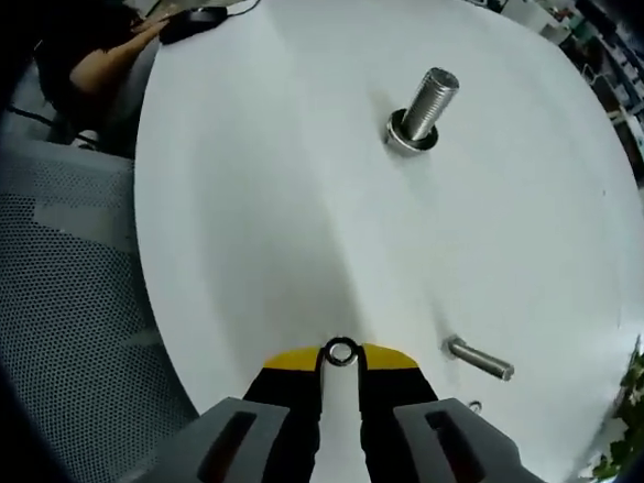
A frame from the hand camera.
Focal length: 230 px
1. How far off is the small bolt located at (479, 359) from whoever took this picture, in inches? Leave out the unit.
3.7
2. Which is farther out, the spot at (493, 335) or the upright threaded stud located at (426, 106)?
spot at (493, 335)
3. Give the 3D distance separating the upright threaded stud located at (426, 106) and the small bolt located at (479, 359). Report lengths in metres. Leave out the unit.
0.145
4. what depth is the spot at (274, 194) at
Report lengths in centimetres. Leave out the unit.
14.7
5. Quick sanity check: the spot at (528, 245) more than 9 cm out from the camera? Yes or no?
yes
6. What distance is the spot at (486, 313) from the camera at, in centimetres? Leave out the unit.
13.4
